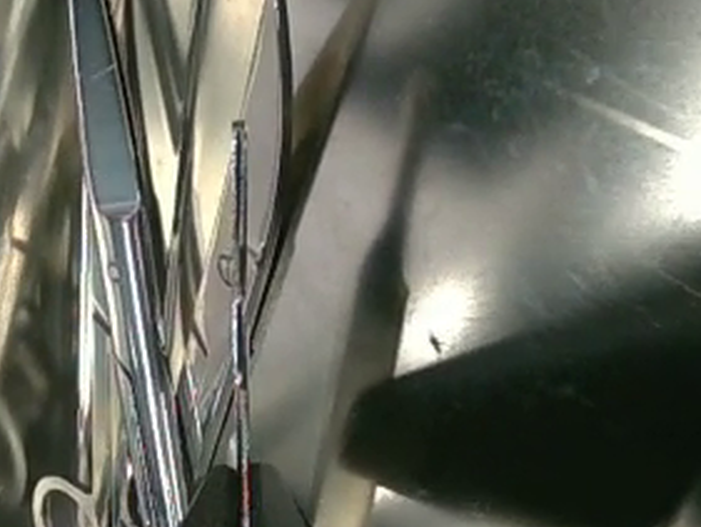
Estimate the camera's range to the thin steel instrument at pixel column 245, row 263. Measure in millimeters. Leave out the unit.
146
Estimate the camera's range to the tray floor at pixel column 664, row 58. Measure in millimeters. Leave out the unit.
95
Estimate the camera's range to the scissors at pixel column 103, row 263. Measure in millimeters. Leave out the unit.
162
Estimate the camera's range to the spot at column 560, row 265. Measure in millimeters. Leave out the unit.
110
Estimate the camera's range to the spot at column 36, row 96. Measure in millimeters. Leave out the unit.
158
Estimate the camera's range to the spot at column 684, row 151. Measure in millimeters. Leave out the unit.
96
